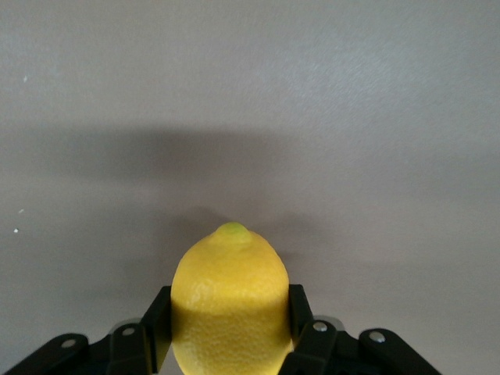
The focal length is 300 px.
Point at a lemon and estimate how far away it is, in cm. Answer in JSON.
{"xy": [230, 284], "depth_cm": 13.5}
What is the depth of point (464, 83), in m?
0.172
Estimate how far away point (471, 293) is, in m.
0.202
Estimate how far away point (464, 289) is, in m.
0.202
